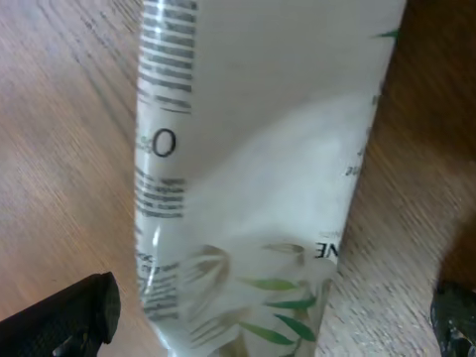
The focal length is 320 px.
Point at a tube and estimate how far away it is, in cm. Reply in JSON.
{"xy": [252, 149], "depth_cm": 7.3}
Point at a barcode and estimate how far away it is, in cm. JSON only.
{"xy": [167, 52], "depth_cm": 6.0}
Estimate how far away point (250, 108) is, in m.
0.069
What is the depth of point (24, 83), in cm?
15.5
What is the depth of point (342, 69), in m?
0.069
